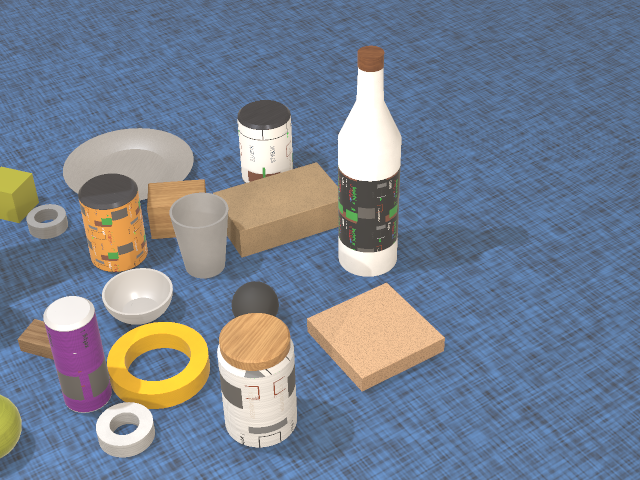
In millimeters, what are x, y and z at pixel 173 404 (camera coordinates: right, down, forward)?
(-163, 184, 1146)

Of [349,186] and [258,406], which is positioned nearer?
[258,406]

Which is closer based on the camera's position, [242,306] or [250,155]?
[242,306]

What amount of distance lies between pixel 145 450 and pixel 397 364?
295 mm

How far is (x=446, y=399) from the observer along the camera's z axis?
1148mm

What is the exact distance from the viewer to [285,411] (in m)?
1.075

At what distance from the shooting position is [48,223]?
4.521 feet

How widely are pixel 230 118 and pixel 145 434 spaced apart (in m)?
0.654

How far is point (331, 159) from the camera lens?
151.7cm

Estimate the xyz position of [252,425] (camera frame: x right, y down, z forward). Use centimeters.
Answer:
(-7.0, 19.3, 107.0)

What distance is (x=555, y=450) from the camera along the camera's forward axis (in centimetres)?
108.9

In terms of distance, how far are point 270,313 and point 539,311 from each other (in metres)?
0.330

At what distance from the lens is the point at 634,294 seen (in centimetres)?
127.7

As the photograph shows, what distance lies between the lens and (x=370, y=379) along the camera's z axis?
1154mm

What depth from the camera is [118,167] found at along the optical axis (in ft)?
4.932

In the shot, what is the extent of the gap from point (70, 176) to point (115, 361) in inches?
15.74

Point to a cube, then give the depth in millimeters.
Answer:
[16,194], 1390 millimeters

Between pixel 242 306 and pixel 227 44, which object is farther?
pixel 227 44
